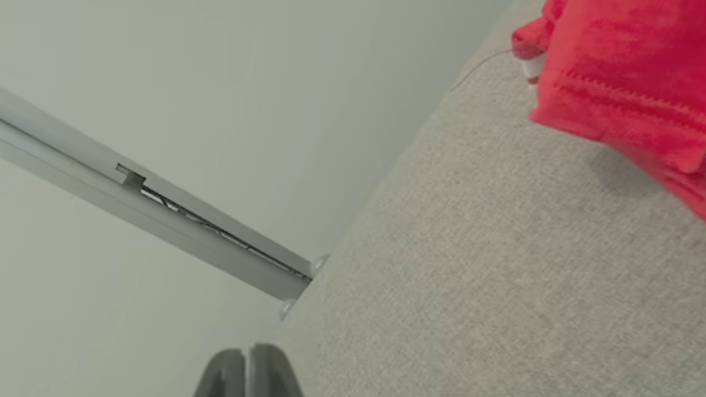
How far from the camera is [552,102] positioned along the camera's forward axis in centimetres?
22.0

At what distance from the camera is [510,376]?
22.4 centimetres

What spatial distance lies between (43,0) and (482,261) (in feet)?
1.75

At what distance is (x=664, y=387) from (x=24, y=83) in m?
0.63

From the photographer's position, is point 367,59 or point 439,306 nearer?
point 439,306

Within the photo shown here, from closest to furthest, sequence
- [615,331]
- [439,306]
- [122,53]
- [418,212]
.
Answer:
[615,331] < [439,306] < [418,212] < [122,53]

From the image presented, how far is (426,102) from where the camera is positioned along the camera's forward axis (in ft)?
2.40

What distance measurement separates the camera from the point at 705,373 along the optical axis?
17.4cm

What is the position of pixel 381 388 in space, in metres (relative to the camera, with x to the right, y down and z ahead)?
(0.013, 0.085, 0.276)

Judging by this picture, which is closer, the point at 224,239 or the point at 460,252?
the point at 460,252

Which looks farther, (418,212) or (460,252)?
(418,212)

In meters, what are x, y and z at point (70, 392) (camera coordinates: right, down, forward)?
(-0.364, 0.247, 0.729)

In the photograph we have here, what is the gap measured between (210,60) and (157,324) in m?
0.32

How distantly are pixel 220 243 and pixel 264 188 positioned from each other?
8.5 centimetres

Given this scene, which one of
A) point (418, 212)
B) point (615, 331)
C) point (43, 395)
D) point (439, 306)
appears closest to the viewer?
point (615, 331)

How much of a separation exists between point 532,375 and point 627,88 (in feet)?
0.31

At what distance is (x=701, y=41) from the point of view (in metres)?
0.20

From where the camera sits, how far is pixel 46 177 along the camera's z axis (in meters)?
0.65

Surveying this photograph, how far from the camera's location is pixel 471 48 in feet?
2.38

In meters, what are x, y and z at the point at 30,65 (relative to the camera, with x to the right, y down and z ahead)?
(-0.329, -0.139, 0.615)

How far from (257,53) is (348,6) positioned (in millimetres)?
103

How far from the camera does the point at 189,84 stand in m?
0.66

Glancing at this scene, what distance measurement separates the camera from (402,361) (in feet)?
0.91
